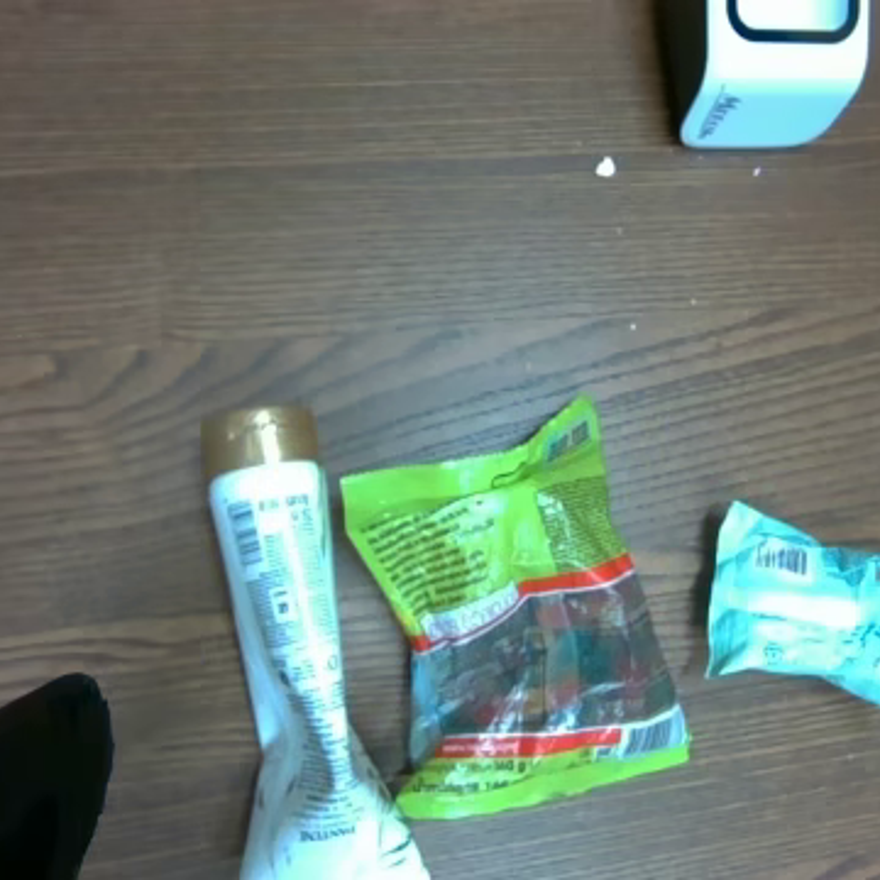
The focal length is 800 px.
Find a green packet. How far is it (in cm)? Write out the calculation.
Pixel: (548, 717)
Edge pixels: (456, 463), (552, 797)
Size in pixels = sqrt((552 - 456)^2 + (797 - 463)^2) = 348 px
Actual size: about 15.4 cm
Depth = focal length * actual size / size in pixels = 800 * 15.4 / 348 = 35.4 cm
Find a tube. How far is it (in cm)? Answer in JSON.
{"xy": [331, 832], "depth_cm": 30.0}
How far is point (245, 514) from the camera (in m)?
0.32
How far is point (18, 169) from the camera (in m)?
0.37
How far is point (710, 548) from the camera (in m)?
0.40
